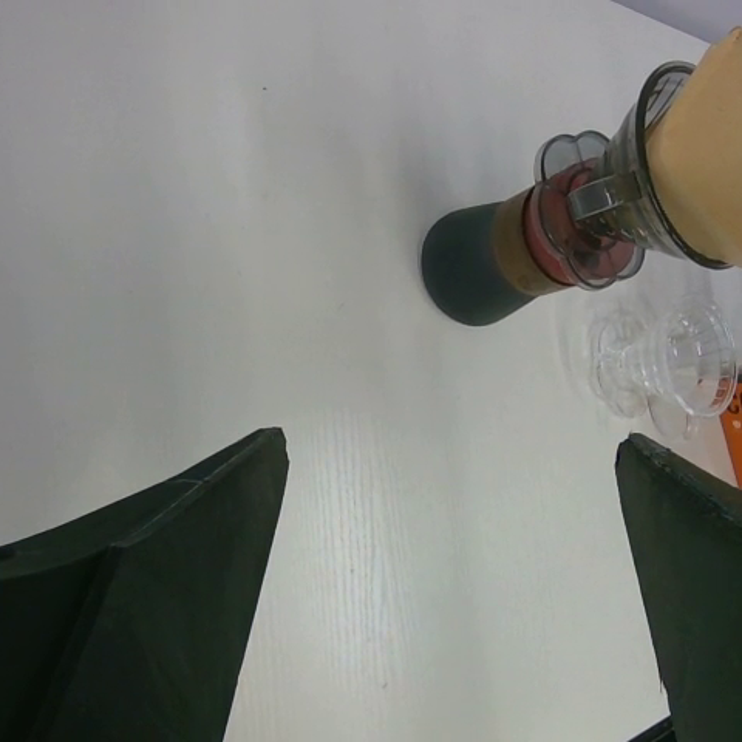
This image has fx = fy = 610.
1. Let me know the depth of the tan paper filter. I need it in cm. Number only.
27.3
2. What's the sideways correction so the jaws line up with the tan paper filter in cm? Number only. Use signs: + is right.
12.8
